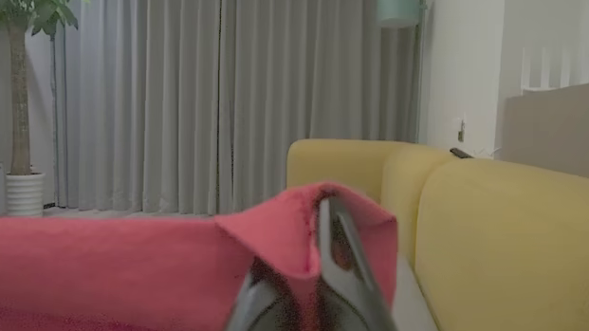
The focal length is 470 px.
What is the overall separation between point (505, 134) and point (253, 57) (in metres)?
2.423

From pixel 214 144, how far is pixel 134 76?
85.3 centimetres

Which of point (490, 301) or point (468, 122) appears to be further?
point (468, 122)

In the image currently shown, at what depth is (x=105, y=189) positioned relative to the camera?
387.3 cm

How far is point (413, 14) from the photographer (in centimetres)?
299.6

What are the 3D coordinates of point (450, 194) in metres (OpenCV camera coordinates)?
(0.392, 0.074, 1.160)

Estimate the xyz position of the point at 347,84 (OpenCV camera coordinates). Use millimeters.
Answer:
(414, -627, 3641)

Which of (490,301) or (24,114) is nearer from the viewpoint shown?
(490,301)

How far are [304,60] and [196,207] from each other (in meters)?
1.432

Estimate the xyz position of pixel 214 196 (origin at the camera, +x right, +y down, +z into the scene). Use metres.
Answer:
(-0.644, 0.254, 3.795)

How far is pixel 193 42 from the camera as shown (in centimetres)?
374.0

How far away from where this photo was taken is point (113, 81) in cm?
382.5

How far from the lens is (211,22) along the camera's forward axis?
371.5 cm

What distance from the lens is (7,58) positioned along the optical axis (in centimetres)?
333.2

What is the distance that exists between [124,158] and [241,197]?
1016 millimetres

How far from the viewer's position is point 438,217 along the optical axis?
1222mm

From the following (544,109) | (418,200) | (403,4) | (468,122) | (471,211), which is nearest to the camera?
(471,211)

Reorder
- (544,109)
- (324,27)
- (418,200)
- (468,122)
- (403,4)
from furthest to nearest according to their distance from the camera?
(324,27) > (403,4) > (468,122) > (418,200) > (544,109)

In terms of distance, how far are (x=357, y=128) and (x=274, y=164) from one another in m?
0.712

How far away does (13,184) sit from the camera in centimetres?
306.2

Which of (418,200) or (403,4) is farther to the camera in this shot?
(403,4)

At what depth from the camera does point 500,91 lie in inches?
66.75

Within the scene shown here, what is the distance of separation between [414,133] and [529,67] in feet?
6.606
